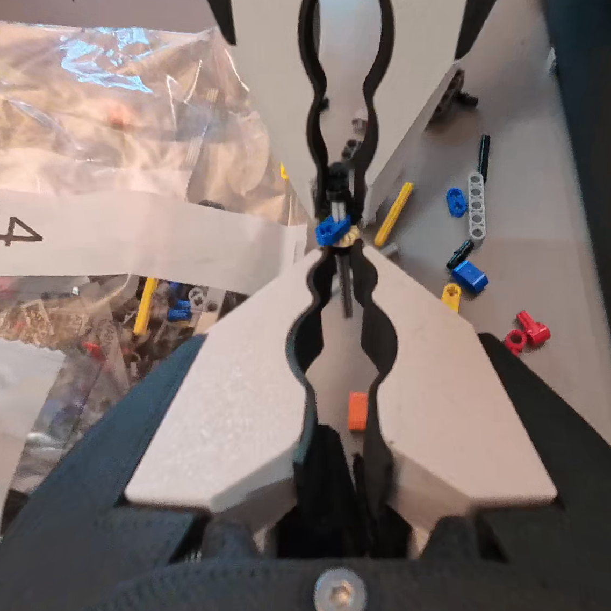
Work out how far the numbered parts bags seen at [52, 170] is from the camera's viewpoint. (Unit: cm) ~23.5 cm
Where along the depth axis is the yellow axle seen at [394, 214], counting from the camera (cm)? ~21.0 cm
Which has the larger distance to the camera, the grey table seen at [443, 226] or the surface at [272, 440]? the grey table seen at [443, 226]
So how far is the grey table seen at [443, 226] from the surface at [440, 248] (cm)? ~1.3 cm
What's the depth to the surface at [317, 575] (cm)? ~5.2 cm
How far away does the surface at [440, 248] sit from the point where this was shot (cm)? ~20.2 cm
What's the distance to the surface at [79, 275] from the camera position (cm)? ~19.3 cm
